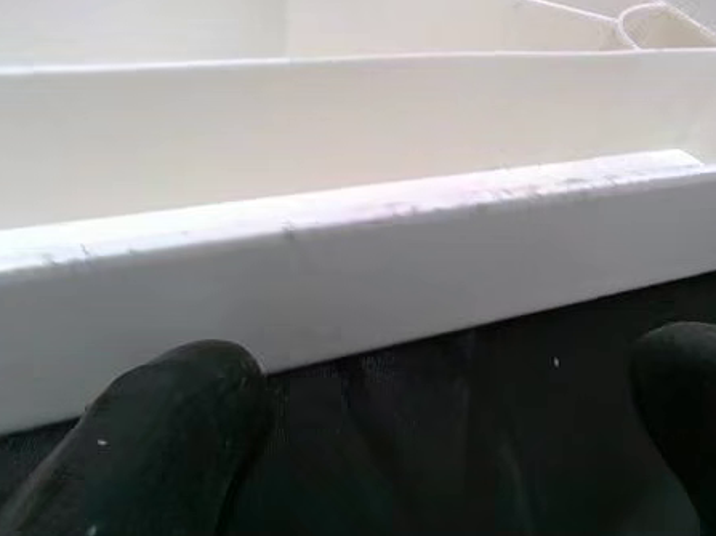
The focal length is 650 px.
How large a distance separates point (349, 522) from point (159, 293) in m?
0.04

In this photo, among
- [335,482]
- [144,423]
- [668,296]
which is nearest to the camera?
[144,423]

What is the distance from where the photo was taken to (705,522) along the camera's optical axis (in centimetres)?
6.9

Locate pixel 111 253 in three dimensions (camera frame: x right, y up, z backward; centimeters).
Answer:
(-2.9, 0.2, -7.9)

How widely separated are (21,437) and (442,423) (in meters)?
0.07

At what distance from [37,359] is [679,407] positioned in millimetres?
82

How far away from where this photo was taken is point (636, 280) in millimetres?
136

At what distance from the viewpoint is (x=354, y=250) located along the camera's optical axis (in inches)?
3.73

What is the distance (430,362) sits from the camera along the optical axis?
0.12 m

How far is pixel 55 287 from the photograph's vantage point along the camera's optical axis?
0.259 feet

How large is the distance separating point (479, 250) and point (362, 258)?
0.02 m

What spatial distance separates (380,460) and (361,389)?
0.044ft

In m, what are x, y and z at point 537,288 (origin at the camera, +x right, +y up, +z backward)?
(0.034, -0.004, -0.122)

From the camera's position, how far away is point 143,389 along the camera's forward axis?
70 millimetres

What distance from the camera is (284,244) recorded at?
0.09m

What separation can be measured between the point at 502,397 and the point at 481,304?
2.2 cm

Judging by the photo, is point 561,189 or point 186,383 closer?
point 186,383

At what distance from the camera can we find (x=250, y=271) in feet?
0.29

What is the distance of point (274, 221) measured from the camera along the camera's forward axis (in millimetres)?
89

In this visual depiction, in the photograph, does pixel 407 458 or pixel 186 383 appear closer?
pixel 186 383

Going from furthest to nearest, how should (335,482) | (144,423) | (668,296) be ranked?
(668,296)
(335,482)
(144,423)

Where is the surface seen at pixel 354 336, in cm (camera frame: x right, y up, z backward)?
(0.0, -1.2, -11.4)

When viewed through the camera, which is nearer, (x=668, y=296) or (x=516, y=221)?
(x=516, y=221)
